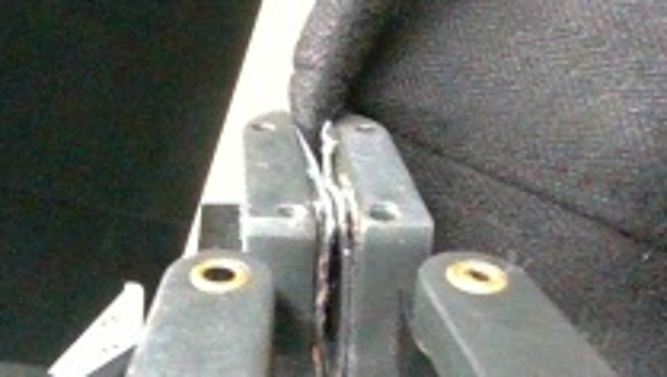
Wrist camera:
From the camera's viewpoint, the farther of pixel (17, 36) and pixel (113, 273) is pixel (113, 273).
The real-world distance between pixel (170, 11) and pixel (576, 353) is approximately 134.1cm.
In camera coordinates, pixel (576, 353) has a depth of 6.7cm.
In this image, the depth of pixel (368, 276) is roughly 8.5cm.
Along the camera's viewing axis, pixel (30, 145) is 119.1cm out.
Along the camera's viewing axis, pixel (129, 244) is 137.7cm out.
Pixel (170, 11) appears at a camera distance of 131.2cm.
